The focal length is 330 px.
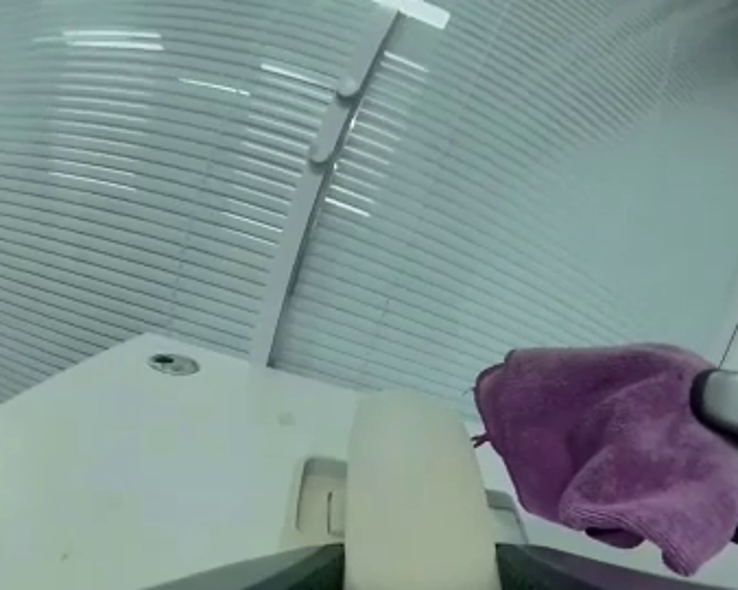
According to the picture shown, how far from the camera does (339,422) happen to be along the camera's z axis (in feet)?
1.33

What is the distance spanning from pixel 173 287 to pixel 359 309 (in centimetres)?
30.1

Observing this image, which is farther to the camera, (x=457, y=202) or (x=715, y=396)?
(x=457, y=202)

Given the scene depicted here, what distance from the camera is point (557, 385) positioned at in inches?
5.63

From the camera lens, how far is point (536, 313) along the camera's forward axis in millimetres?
568

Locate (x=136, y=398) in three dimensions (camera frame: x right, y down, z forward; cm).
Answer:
(-24.8, 9.4, 30.9)

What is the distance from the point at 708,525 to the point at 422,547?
0.364 feet

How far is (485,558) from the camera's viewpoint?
7.0 centimetres

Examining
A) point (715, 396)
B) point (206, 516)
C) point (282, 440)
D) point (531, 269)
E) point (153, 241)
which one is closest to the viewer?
point (715, 396)

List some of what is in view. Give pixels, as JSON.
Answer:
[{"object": "glass wall", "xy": [381, 156]}]

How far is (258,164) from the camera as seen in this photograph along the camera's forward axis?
0.51 m

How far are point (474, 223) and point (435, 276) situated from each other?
0.363 ft

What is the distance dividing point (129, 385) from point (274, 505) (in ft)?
0.75

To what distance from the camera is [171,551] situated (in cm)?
15.1

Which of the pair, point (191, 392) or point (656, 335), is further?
point (656, 335)

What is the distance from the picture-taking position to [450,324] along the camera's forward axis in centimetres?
56.2

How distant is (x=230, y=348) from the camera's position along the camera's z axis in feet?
1.73

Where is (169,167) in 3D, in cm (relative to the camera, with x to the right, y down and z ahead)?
(-31.0, -20.9, 50.0)
